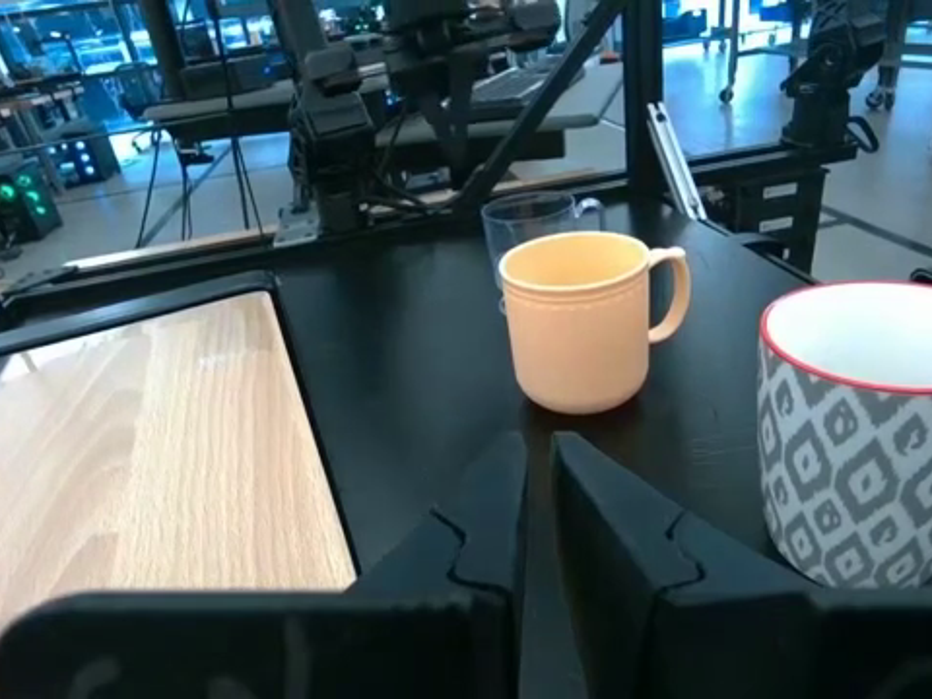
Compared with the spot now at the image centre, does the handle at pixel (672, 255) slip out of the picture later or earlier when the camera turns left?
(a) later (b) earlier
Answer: b
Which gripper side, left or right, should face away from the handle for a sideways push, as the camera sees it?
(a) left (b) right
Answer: a
